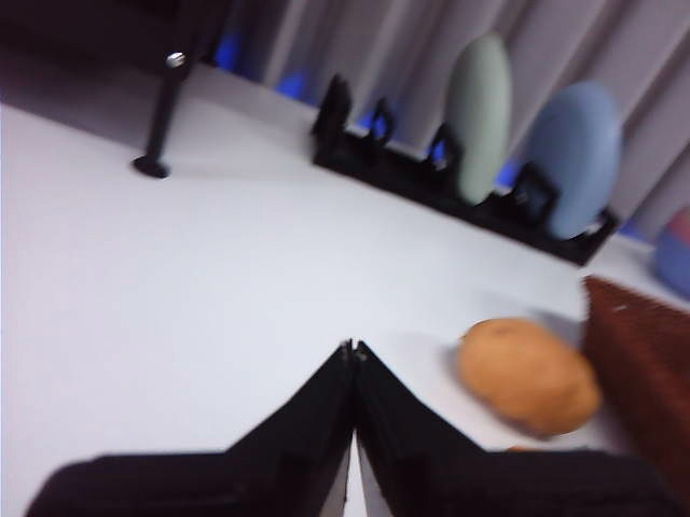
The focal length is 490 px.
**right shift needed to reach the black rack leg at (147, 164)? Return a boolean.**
false

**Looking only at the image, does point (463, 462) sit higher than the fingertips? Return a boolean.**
False.

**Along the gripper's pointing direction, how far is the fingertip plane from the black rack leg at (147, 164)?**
The black rack leg at (147, 164) is 27.6 centimetres ahead.

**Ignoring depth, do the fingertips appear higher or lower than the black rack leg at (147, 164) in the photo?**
The fingertips are lower in the photo.

